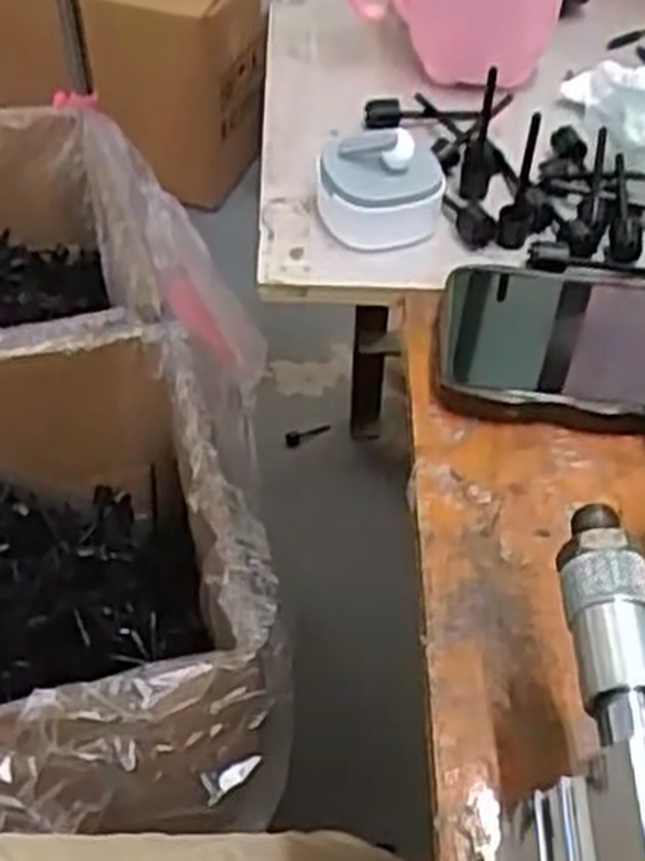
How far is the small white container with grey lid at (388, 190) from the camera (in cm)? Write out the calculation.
Edge pixels: (316, 190), (445, 190)
Actual size ~ 5.8 cm
Size in the image = 445 - 316 = 129 px
Focal length ~ 1060 px
Distance from the camera = focal length * actual size / size in the image = 1060 * 5.8 / 129 = 47.7 cm
